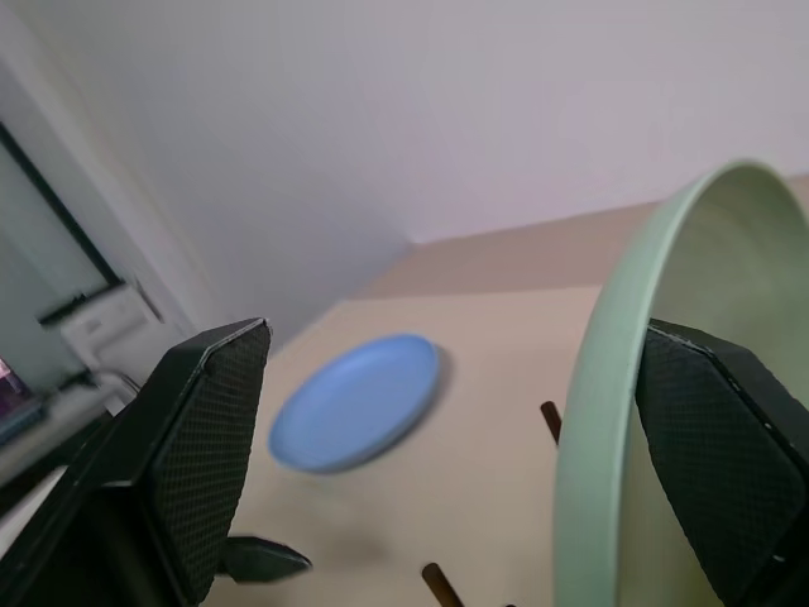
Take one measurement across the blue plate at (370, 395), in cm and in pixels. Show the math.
Real size ≈ 18.6 cm
Endpoints: (279, 461), (436, 349)
Size in pixels = sqrt((436 - 279)^2 + (461 - 349)^2) = 193 px
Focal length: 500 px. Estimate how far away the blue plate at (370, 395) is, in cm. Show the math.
Depth = focal length * real size / size in pixels = 500 * 18.6 / 193 = 48.2 cm
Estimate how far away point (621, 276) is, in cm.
9.7
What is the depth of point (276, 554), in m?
0.265
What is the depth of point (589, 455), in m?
0.084
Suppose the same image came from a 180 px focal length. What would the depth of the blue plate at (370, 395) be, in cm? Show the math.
Depth = focal length * real size / size in pixels = 180 * 18.6 / 193 = 17.3 cm
